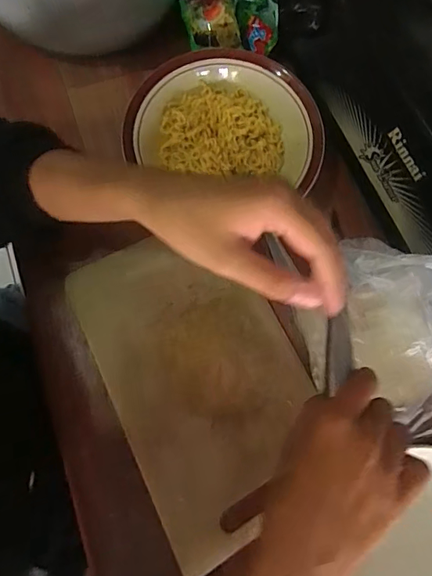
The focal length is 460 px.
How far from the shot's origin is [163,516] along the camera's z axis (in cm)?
38.8

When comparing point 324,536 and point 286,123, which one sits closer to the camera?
point 324,536

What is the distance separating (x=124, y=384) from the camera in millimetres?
399

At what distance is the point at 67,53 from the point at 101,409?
0.347 meters

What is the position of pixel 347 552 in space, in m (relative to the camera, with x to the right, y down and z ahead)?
(0.075, 0.137, 0.283)

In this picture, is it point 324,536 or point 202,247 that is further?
point 324,536

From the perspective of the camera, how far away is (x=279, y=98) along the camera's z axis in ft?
1.352

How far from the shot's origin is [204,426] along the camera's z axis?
15.65 inches

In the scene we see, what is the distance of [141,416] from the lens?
0.397m

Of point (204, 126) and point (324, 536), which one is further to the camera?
point (204, 126)

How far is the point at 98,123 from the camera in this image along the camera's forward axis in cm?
45.5

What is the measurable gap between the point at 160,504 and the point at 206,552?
46mm

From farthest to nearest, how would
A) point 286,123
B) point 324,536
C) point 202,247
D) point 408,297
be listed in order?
point 286,123 > point 408,297 > point 324,536 > point 202,247

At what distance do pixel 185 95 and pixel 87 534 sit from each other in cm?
36.2

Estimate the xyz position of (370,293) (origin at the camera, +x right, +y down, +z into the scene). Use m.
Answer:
(0.137, -0.002, 0.398)

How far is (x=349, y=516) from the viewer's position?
0.928ft

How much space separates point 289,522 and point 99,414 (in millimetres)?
186

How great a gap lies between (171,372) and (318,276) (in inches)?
7.65

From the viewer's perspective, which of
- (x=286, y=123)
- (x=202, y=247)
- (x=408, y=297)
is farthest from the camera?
(x=286, y=123)

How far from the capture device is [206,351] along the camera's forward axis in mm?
408

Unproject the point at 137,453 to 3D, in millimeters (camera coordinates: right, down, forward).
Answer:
(-57, 117, 395)

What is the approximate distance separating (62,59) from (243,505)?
1.470ft

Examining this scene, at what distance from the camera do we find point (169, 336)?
407 mm
